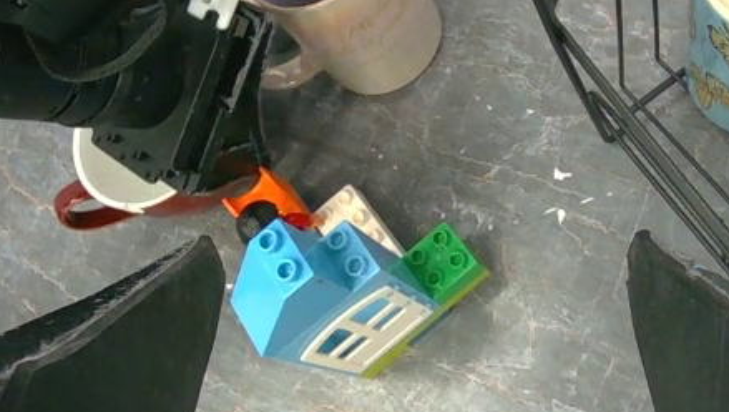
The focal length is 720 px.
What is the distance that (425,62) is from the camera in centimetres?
46.7

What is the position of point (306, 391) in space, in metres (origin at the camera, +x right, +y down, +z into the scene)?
(-0.034, 0.112, 0.446)

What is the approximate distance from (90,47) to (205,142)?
0.283 feet

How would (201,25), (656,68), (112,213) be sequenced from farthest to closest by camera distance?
(112,213) > (656,68) > (201,25)

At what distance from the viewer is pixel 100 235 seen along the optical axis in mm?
544

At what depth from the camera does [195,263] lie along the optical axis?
5.37 inches

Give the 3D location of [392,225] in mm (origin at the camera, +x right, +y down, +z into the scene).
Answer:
(19, 12, 454)

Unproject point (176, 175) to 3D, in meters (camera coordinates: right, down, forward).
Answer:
(-0.089, -0.015, 0.354)

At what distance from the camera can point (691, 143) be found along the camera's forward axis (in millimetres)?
392

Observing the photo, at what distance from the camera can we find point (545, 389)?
1.279 ft

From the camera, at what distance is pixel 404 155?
464 mm

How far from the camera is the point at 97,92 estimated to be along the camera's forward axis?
306 mm

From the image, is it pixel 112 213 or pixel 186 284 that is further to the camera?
pixel 112 213

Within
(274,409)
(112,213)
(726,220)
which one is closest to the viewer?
(726,220)

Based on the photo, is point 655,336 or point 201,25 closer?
point 655,336

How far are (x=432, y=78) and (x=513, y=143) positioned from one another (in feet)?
0.245

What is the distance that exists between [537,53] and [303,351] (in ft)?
0.787

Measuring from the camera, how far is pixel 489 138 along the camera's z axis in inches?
17.46

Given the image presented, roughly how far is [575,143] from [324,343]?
19.3 cm

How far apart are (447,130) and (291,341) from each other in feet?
0.624

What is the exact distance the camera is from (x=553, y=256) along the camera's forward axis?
0.408m

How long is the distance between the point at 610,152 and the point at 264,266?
221 millimetres

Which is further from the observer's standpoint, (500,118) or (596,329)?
(500,118)
